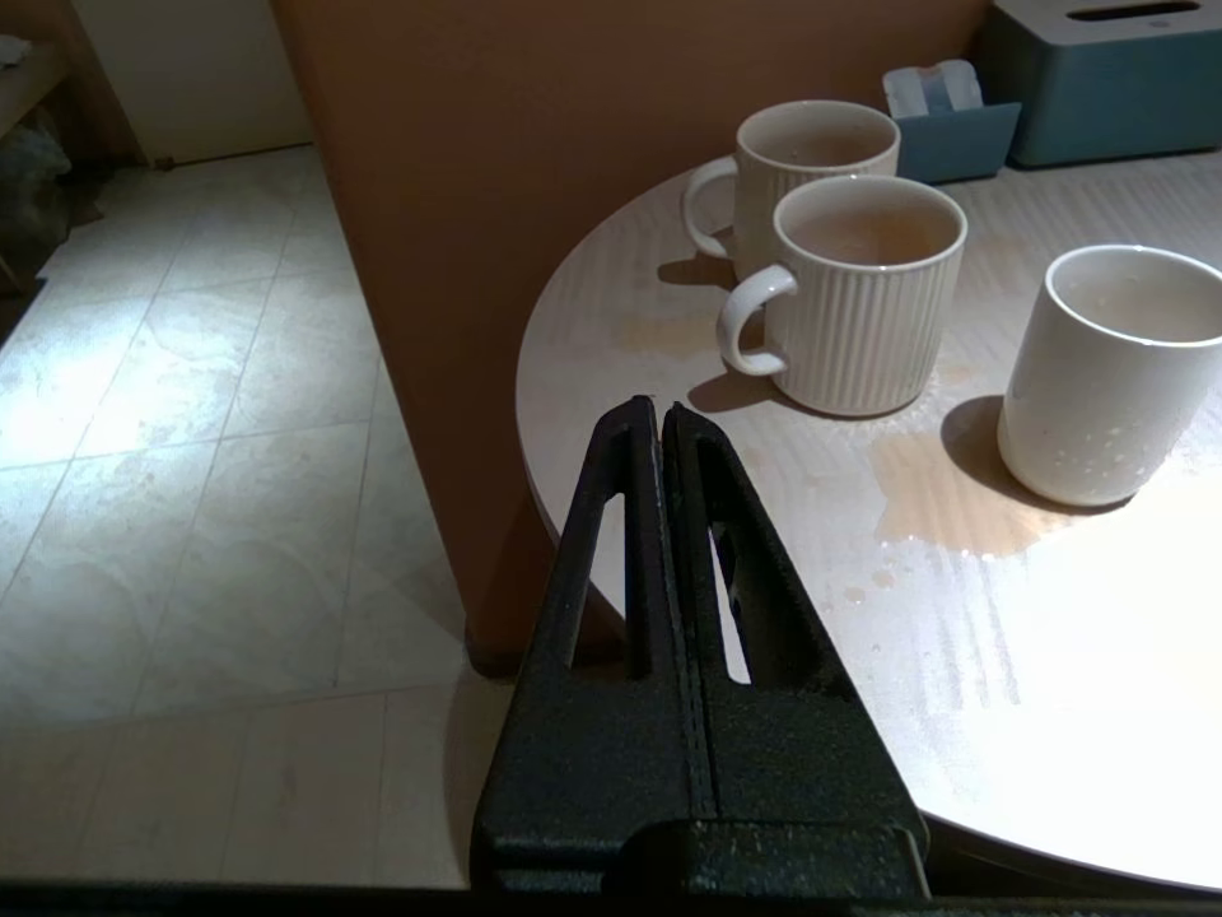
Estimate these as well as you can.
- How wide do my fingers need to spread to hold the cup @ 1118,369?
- I'd say 7.9 cm.
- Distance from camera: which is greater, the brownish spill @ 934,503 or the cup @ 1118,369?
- The farther one is the brownish spill.
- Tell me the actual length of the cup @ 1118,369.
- 12.1 cm.
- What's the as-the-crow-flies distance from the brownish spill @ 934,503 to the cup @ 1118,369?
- ~10.0 cm
